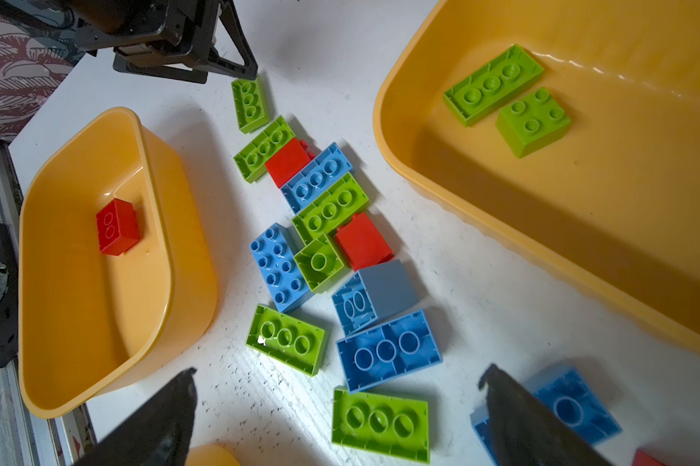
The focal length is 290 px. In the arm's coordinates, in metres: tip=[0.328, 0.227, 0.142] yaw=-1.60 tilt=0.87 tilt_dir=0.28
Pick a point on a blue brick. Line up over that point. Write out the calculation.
Blue brick: pixel (388, 351)
Spot straight below the gripper: (396, 356)
Gap right in the picture ≈ -0.005 m
Gap up in the picture ≈ 0.004 m
Picture right, in the arm's axes = (cos(yaw), sin(yaw)) = (cos(-1.60), sin(-1.60)) = (-0.029, -1.000)
Picture up, in the arm's axes = (-sin(yaw), cos(yaw)) = (1.000, -0.029)
Move = gap right × picture right + gap up × picture up = -0.005 × (-0.029, -1.000) + 0.004 × (1.000, -0.029) = (0.004, 0.005) m
Goal = tip + move = (0.328, 0.227) + (0.004, 0.005) = (0.332, 0.232) m
Distance to move = √(0.004² + 0.005²) = 0.006 m
Lined up before the move (within 0.02 m)? 0.006 < 0.02, so yes
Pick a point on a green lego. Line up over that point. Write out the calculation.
Green lego: pixel (512, 72)
Spot straight below the gripper: (396, 356)
Gap right in the picture ≈ 0.103 m
Gap up in the picture ≈ 0.189 m
Picture right, in the arm's axes = (cos(yaw), sin(yaw)) = (cos(-1.60), sin(-1.60)) = (-0.029, -1.000)
Picture up, in the arm's axes = (-sin(yaw), cos(yaw)) = (1.000, -0.029)
Move = gap right × picture right + gap up × picture up = 0.103 × (-0.029, -1.000) + 0.189 × (1.000, -0.029) = (0.186, -0.108) m
Goal = tip + move = (0.328, 0.227) + (0.186, -0.108) = (0.514, 0.119) m
Distance to move = √(0.186² + (-0.108)²) = 0.215 m
Lined up before the move (within 0.02 m)? 0.215 ≥ 0.02, so no
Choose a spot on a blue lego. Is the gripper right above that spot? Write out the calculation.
Blue lego: pixel (330, 165)
Spot straight below the gripper: (396, 356)
Gap right in the picture ≈ -0.048 m
Gap up in the picture ≈ 0.146 m
Picture right, in the arm's axes = (cos(yaw), sin(yaw)) = (cos(-1.60), sin(-1.60)) = (-0.029, -1.000)
Picture up, in the arm's axes = (-sin(yaw), cos(yaw)) = (1.000, -0.029)
Move = gap right × picture right + gap up × picture up = -0.048 × (-0.029, -1.000) + 0.146 × (1.000, -0.029) = (0.147, 0.044) m
Goal = tip + move = (0.328, 0.227) + (0.147, 0.044) = (0.475, 0.271) m
Distance to move = √(0.147² + 0.044²) = 0.153 m
Lined up (within 0.02 m)? 0.153 ≥ 0.02, so no
